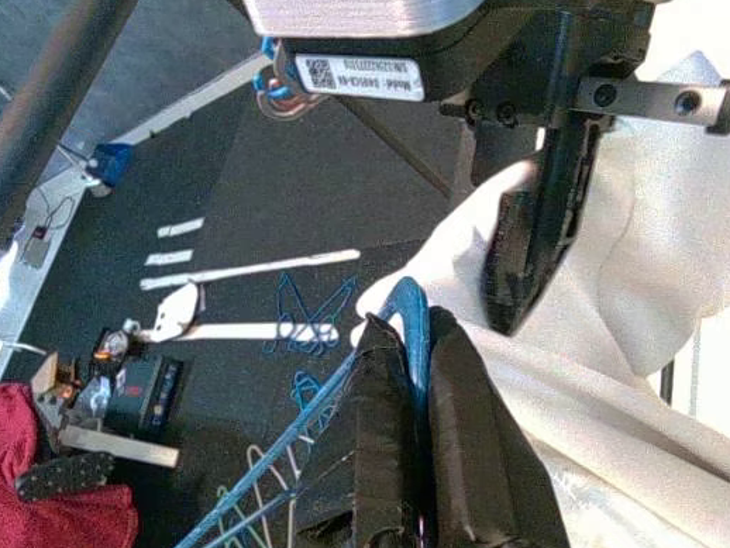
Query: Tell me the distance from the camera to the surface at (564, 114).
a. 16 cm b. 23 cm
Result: a
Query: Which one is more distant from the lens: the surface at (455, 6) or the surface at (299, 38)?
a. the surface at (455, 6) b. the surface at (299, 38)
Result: b
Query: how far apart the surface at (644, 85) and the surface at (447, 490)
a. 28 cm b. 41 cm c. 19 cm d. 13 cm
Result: d
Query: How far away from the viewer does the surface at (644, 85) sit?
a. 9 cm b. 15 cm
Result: b
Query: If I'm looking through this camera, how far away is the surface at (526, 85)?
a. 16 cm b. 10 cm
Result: a
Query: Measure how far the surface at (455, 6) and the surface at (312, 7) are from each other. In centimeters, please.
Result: 3 cm
